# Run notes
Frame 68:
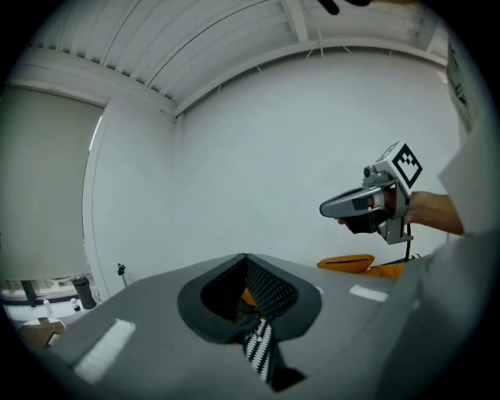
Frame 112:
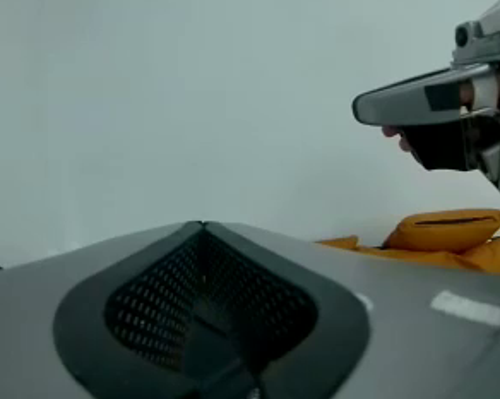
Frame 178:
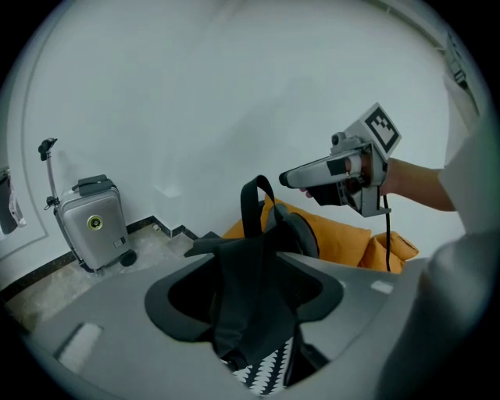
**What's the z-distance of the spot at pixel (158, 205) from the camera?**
906 millimeters.

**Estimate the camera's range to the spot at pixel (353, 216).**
549 millimeters.

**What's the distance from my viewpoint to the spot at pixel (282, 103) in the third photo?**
518 millimeters.

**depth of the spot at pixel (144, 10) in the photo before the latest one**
839 millimeters.

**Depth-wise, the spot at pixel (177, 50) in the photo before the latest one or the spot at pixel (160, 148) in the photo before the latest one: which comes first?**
The spot at pixel (177, 50) in the photo before the latest one.

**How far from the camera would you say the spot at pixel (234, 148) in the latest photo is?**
660 millimeters.

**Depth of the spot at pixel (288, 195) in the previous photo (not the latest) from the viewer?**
987 millimeters.

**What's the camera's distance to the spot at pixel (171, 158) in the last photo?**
832 millimeters.

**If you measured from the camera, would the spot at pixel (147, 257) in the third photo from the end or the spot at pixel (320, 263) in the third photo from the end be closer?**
The spot at pixel (320, 263) in the third photo from the end.

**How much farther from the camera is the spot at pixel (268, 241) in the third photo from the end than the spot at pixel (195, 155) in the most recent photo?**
200 millimeters.

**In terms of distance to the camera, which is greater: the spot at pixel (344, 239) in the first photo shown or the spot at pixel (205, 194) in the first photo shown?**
The spot at pixel (205, 194) in the first photo shown.

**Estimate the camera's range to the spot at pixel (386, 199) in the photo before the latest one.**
932 millimeters.

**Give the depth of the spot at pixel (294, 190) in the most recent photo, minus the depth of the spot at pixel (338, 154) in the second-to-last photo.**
-290 millimeters.

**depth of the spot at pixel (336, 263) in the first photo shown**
562 millimeters.

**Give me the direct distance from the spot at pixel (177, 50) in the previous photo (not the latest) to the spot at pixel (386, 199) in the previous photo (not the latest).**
984 millimeters.

